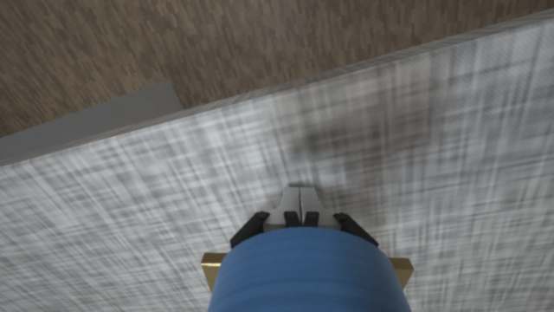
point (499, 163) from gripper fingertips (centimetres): 12.4
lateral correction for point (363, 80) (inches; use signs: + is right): 1.2
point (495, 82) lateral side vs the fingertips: right
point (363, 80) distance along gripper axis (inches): 0.6
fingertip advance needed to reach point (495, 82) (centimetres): 1.6
